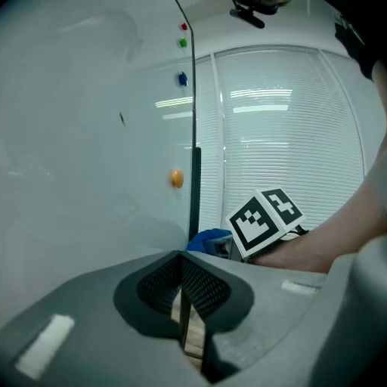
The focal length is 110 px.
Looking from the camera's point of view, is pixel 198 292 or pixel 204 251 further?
pixel 204 251

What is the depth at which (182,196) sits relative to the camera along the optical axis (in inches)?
9.45

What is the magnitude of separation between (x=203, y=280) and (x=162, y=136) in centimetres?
19.0

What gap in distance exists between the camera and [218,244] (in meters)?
0.22

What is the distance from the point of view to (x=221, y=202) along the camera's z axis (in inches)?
32.89

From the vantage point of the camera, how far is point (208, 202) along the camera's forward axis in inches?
34.32

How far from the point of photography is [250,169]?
2.478 feet

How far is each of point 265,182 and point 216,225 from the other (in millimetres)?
466

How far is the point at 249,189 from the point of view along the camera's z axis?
2.512 ft

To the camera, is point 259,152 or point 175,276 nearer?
point 175,276

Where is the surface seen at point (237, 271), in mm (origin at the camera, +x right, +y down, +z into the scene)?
(31, 53, 67)

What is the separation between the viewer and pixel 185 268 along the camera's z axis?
0.293 ft

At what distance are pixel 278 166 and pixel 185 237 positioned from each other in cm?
78.1

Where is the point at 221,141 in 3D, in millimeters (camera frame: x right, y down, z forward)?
(218, -386, 811)

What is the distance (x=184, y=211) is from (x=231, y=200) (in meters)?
0.64

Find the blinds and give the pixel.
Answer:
(276, 136)

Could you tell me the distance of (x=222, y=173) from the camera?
32.47 inches
